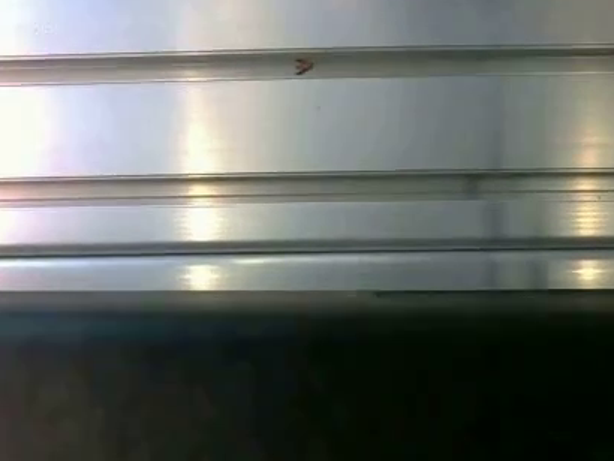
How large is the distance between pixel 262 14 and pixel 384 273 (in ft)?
0.306

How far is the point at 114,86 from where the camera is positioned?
0.674 feet

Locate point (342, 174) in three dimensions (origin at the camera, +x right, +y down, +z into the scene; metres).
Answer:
(0.012, -0.018, 0.197)

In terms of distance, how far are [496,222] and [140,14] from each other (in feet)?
0.445

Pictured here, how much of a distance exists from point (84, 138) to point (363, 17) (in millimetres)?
100

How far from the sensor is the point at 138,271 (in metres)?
0.200

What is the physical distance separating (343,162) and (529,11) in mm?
77

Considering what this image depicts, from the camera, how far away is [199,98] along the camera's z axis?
0.665ft

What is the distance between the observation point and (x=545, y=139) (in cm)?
19.1

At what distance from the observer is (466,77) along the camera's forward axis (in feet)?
0.638

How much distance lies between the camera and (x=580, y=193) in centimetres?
19.1

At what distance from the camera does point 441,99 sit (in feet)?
0.640

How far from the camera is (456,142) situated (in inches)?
7.64

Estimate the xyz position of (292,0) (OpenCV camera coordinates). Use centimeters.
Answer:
(-0.4, -7.5, 20.1)

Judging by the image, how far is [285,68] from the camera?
202mm

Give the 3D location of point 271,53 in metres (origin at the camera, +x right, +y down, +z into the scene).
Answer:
(-0.011, -0.058, 0.201)
